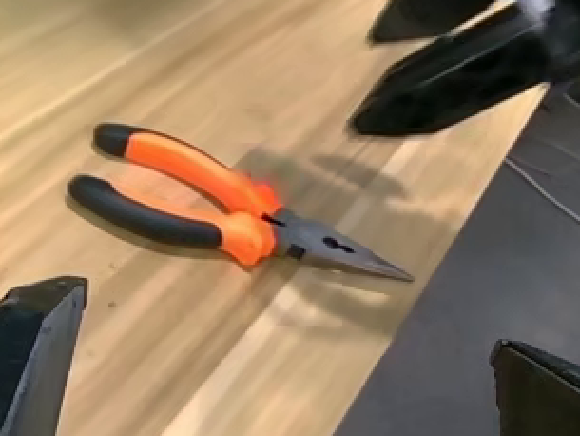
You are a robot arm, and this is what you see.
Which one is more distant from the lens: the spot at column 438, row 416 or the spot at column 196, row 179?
The spot at column 438, row 416.
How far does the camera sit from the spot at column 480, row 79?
27.4 cm.
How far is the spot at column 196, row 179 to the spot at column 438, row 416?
85.2 cm.
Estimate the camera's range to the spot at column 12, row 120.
33.9 cm.
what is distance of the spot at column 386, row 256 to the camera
36.3 cm.
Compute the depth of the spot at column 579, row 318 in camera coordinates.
137.2 cm.
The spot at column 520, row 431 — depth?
11.8 cm.
